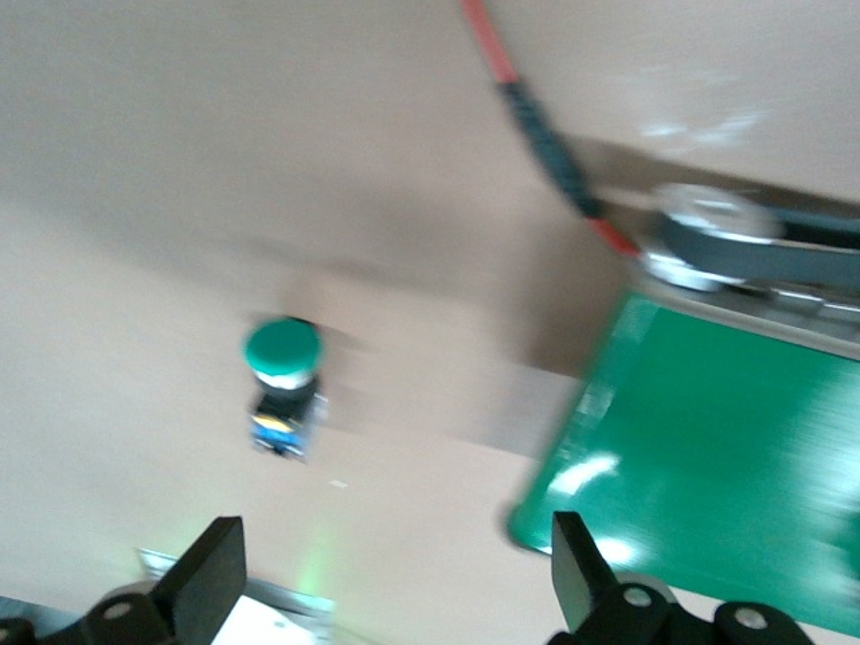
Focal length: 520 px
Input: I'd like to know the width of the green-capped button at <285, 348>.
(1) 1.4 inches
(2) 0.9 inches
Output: (1) 1.4 inches
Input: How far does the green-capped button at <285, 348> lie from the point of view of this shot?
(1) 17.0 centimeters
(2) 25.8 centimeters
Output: (2) 25.8 centimeters
